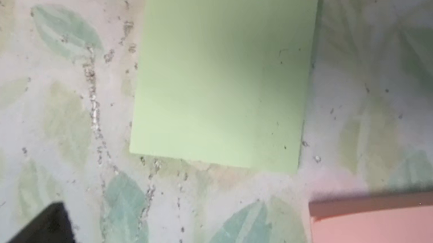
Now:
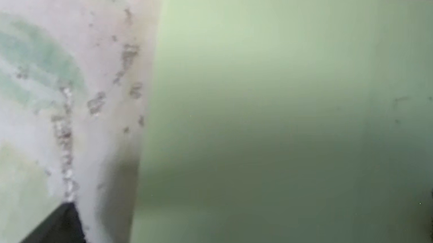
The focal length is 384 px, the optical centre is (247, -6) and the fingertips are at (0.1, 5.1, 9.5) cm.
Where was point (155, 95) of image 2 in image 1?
[143, 50]
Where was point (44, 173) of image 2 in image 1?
[79, 97]
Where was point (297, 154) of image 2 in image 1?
[224, 82]
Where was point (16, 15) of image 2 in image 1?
[60, 4]
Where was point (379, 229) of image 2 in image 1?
[271, 124]
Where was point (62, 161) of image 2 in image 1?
[89, 90]
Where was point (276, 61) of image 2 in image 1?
[212, 30]
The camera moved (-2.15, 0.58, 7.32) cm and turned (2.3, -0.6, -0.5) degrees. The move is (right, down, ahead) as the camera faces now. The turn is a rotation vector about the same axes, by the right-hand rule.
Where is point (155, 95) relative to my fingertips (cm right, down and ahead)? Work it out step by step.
Same point in image 1: (143, 50)
Lens distortion: small
With the camera's turn undone = (143, 50) rotated by (-2.3, 0.6, 0.5) degrees = (146, 65)
Disparity in y = 65 - 95 = -30 px
Pixels from centre = 65 - (-6) = 71 px
Depth = (focal length * move down - pixels from centre * move ahead) / disparity = (384 * 0.58 - 71 * 7.32) / (-30) = (222.72 - 519.72) / (-30) = -297 / (-30) = 9.9 cm
Right of the camera: about -2.4 cm
Down from the camera: about 2.4 cm
From the fingertips = (right, down, depth) - fingertips = (-2.4, 2.4, 9.9) - (0.1, 5.1, 9.5) = (-2.5, -2.7, 0.4) cm
Would closing now pinch that exact spot? no
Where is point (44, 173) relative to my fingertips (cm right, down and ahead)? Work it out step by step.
Same point in image 1: (79, 97)
Lens distortion: small
With the camera's turn undone = (79, 97) rotated by (-2.3, 0.6, 0.5) degrees = (81, 112)
Disparity in y = 112 - 173 = -61 px
Pixels from centre = 112 - (-6) = 118 px
Depth = (focal length * move down - pixels from centre * move ahead) / disparity = (384 * 0.58 - 118 * 7.32) / (-61) = (222.72 - 863.76) / (-61) = -641.04 / (-61) = 10.5 cm
Right of the camera: about -5.6 cm
Down from the camera: about 4.6 cm
From the fingertips = (right, down, depth) - fingertips = (-5.6, 4.6, 10.5) - (0.1, 5.1, 9.5) = (-5.7, -0.5, 1.0) cm
Would closing now pinch that exact spot? no
